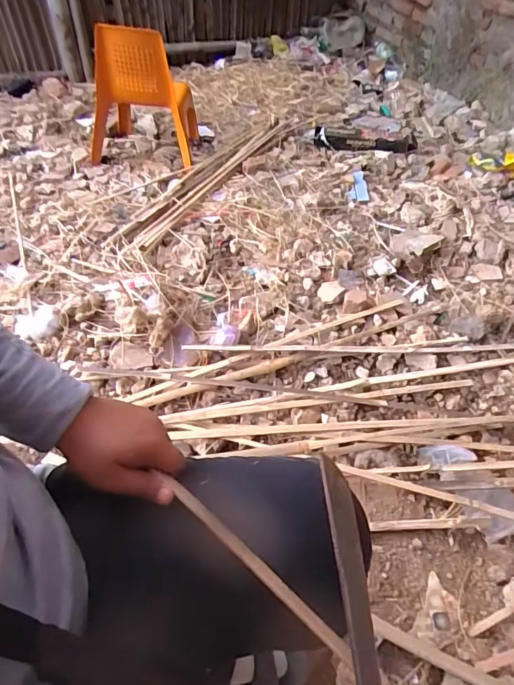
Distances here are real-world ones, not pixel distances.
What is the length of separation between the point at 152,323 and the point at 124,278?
0.168m

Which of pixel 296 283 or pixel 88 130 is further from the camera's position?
pixel 88 130

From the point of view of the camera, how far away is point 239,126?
1800mm

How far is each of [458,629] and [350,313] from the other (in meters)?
0.653

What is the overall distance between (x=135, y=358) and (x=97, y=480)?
0.621 m

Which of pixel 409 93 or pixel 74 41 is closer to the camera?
pixel 74 41

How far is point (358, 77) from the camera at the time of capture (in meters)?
2.135

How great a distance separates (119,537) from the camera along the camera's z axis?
491mm

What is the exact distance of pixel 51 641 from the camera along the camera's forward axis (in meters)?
0.250

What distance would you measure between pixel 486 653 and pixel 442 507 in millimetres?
222

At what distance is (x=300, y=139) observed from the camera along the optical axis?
171.4 centimetres

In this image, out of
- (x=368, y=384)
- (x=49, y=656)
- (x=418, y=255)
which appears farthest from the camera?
(x=418, y=255)

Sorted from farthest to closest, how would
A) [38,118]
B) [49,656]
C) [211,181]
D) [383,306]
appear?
[38,118]
[211,181]
[383,306]
[49,656]

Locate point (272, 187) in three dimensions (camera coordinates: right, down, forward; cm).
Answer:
(5.1, -50.4, 145.4)

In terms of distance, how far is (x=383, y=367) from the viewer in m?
1.027

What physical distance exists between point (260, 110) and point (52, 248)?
112.6 cm

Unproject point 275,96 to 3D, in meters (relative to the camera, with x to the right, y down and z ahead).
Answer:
(0.081, -1.066, 1.933)

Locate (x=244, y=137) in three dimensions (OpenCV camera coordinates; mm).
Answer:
(-46, -770, 1679)

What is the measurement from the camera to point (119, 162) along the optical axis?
4.974 ft

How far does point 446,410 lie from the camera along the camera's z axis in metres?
0.971

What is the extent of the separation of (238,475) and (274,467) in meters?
0.039

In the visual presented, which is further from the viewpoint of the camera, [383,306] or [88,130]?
[88,130]

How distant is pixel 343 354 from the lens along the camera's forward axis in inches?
40.04
